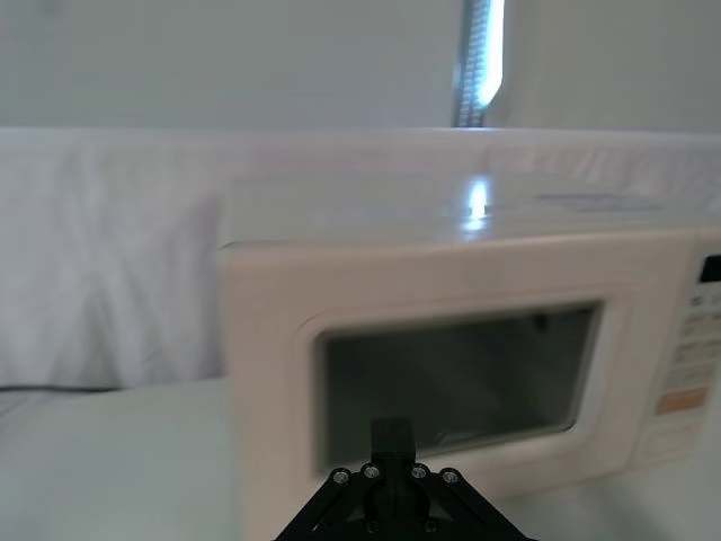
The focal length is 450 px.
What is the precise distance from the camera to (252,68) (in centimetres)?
72.4

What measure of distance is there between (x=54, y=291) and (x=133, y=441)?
0.753 ft

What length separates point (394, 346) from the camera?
303 millimetres

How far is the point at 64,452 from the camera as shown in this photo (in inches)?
17.47

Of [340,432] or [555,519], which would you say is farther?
[555,519]

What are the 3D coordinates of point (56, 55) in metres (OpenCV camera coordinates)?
(-0.445, -0.311, 0.640)

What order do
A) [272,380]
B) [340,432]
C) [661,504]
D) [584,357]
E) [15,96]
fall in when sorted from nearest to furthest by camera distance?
[272,380]
[340,432]
[584,357]
[661,504]
[15,96]

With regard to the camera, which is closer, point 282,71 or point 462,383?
point 462,383

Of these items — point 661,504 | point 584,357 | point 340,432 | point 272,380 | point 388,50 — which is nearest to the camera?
point 272,380

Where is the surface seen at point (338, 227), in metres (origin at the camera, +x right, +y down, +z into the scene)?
(-0.018, -0.029, 0.298)

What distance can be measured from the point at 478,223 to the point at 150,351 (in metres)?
0.497

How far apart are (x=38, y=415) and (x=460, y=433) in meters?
0.464

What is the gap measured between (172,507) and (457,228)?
34.1 centimetres

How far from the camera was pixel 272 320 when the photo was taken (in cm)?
26.4

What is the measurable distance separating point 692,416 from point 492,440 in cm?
21.1

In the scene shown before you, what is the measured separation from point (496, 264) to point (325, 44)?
607mm

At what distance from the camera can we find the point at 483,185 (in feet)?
1.649

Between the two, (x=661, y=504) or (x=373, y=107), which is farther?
(x=373, y=107)

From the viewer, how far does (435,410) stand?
33.9 cm

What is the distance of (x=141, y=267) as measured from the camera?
572mm

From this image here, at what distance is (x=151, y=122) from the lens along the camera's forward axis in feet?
2.293

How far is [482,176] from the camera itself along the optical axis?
1.937 ft

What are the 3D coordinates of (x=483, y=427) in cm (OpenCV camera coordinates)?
(9.7, 12.8, 36.3)
